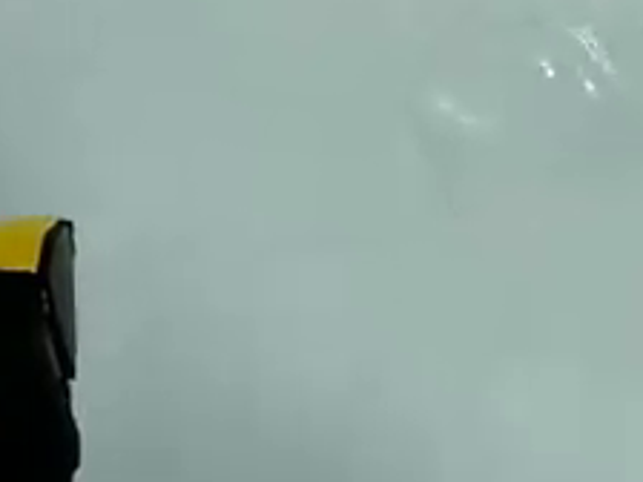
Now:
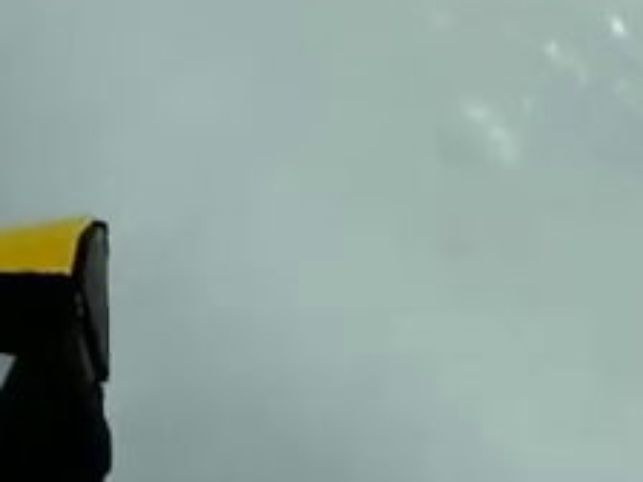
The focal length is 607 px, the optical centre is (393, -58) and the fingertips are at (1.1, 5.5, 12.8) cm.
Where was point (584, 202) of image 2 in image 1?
[566, 189]
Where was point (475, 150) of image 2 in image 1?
[454, 152]
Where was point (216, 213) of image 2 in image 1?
[209, 223]
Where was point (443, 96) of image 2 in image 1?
[417, 105]
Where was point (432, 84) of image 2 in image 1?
[405, 96]
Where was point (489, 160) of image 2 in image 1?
[469, 160]
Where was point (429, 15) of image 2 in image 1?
[394, 34]
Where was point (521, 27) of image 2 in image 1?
[483, 37]
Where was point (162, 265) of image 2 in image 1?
[151, 277]
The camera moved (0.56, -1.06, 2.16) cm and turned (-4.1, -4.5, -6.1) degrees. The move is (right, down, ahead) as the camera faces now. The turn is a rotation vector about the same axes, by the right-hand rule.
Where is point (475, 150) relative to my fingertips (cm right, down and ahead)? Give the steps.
In image 1: (454, 152)
Lens distortion: small
Corrected for the turn = (454, 152) rotated by (4.1, 4.5, 6.1) degrees = (480, 114)
Disparity in y = 114 - 150 = -36 px
Pixels from centre = 114 - (-58) = 172 px
Depth = (focal length · move down - pixels from centre · move ahead) / disparity = (607 · (-1.06) - 172 · 2.16) / (-36) = (-643.42 - 371.52) / (-36) = -1014.94 / (-36) = 28.2 cm
Right of the camera ≈ 4.0 cm
Down from the camera ≈ 10.2 cm
Offset = (right, down, depth) - fingertips = (4.0, 10.2, 28.2) - (1.1, 5.5, 12.8) = (2.9, 4.7, 15.4) cm
Between the fingers? no
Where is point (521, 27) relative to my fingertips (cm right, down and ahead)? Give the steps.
In image 1: (483, 37)
Lens distortion: small
Corrected for the turn = (483, 37) rotated by (4.1, 4.5, 6.1) degrees = (523, 6)
Disparity in y = 6 - 27 = -21 px
Pixels from centre = 6 - (-58) = 64 px
Depth = (focal length · move down - pixels from centre · move ahead) / disparity = (607 · (-1.06) - 64 · 2.16) / (-21) = (-643.42 - 138.24) / (-21) = -781.66 / (-21) = 37.2 cm
Right of the camera ≈ 8.0 cm
Down from the camera ≈ 5.3 cm
Offset = (right, down, depth) - fingertips = (8.0, 5.3, 37.2) - (1.1, 5.5, 12.8) = (6.9, -0.2, 24.4) cm
Between the fingers? no
